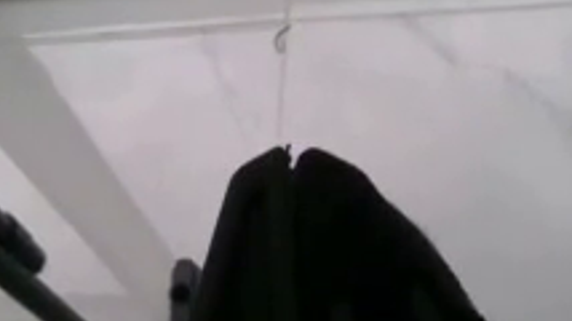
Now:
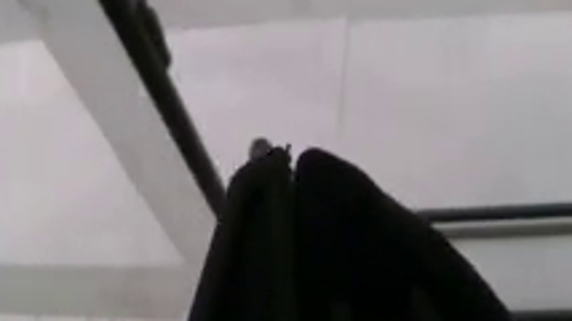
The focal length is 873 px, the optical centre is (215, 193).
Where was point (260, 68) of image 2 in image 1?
[185, 170]
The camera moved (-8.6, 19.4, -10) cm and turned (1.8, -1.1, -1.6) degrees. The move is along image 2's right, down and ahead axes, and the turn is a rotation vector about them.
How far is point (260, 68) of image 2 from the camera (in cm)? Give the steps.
Match in image 1: (185, 170)
Lens distortion: small
With the camera's turn undone = (185, 170) rotated by (-1.8, 1.1, 1.6) degrees = (202, 197)
Disparity in y = 197 − 68 = 129 px
Pixels from centre = 197 − 193 = 4 px
Depth = (focal length × move down − pixels from centre × move ahead) / disparity = (873 × 19.4 − 4 × (-10)) / 129 = (16936.2 − (-40)) / 129 = 16976.2 / 129 = 131.6 cm
